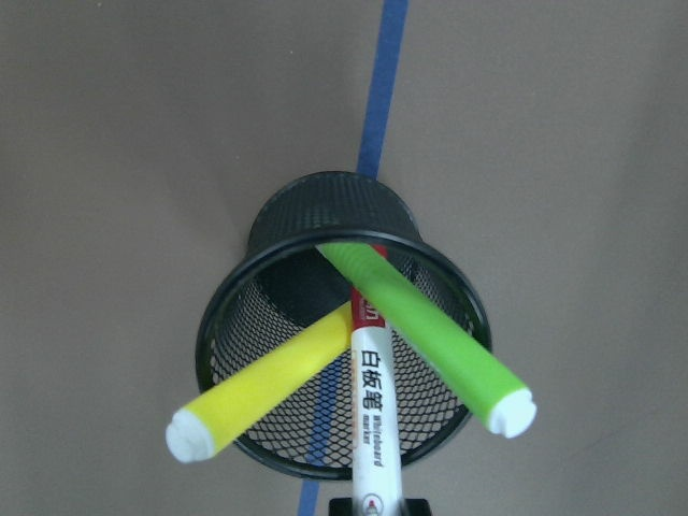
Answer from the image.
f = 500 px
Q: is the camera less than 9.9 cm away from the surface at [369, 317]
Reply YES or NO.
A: NO.
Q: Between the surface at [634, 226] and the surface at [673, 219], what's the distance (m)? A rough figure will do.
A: About 0.02 m apart.
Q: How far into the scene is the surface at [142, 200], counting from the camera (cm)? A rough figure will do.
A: The depth is 23 cm.
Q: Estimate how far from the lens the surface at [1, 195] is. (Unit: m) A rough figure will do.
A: Its depth is about 0.22 m.
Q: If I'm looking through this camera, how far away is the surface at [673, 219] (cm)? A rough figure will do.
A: It's about 24 cm away.
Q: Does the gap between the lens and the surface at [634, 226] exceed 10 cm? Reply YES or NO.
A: YES.
